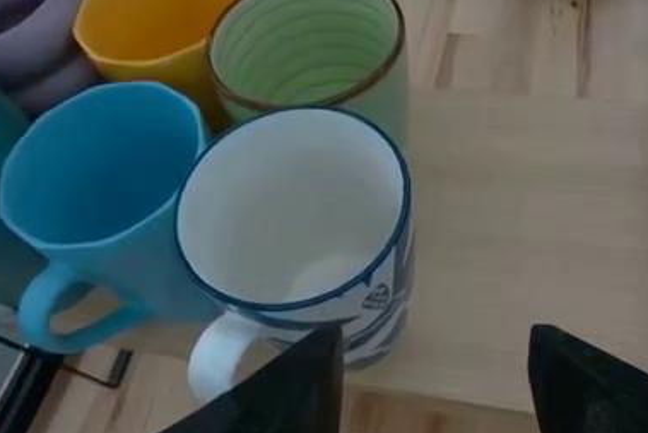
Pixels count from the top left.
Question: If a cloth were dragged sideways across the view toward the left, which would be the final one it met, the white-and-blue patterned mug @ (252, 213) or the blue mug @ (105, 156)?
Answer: The blue mug

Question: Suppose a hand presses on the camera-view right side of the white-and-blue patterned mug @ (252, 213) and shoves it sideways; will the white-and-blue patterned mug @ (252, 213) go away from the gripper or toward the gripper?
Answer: Away from the gripper

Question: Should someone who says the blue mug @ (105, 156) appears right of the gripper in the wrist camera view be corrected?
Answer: Yes

